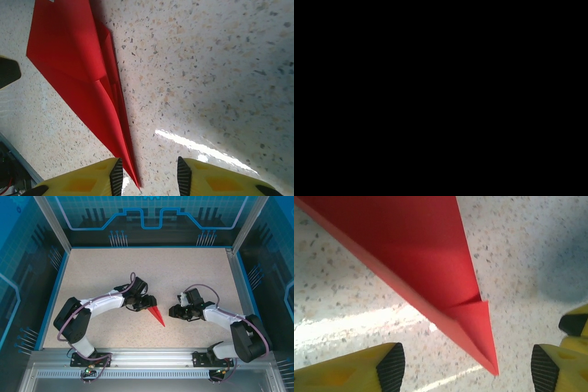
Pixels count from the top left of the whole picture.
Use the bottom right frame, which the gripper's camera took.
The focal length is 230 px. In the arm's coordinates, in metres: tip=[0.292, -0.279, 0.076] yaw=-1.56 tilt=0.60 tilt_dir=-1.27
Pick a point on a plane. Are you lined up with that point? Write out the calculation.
Plane: at (412, 243)
Going straight down, the gripper lands at: (413, 299)
Gap right in the picture ≈ 0.002 m
Gap up in the picture ≈ 0.037 m
Picture right, in the arm's axes = (cos(yaw), sin(yaw)) = (cos(-1.56), sin(-1.56)) = (0.011, -1.000)
Picture up, in the arm's axes = (-sin(yaw), cos(yaw)) = (1.000, 0.011)
Move = gap right × picture right + gap up × picture up = 0.002 × (0.011, -1.000) + 0.037 × (1.000, 0.011) = (0.037, -0.002) m
Target = tip + move = (0.292, -0.279) + (0.037, -0.002) = (0.329, -0.281) m
Distance to move = √(0.037² + (-0.002)²) = 0.037 m
Lined up (within 0.02 m)? 0.037 ≥ 0.02, so no
